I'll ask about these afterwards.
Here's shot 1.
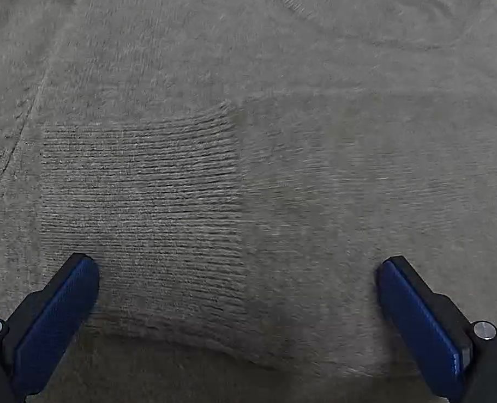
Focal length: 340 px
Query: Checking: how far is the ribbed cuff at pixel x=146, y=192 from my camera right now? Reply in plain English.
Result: Its depth is about 0.117 m.
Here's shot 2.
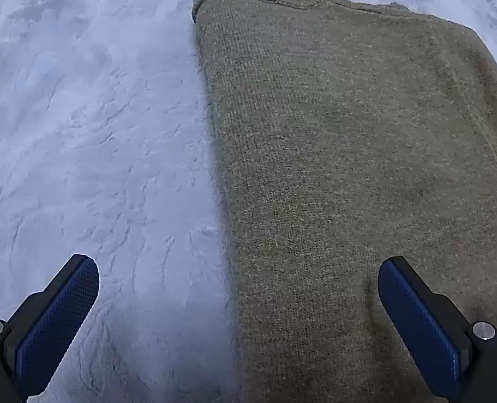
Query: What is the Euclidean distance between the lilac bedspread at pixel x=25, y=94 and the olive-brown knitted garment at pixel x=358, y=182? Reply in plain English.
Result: ~0.220 m
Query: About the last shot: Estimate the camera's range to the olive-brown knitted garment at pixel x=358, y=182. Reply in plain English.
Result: Somewhere near 0.138 m.
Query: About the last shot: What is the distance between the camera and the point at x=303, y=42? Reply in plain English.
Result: It's roughly 0.164 m from the lens.
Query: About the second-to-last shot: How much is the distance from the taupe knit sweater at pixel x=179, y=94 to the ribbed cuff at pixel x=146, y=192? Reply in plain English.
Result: Roughly 0.041 m in a straight line.
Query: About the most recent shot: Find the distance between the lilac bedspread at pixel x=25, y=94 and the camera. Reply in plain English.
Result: It's roughly 0.191 m from the lens.
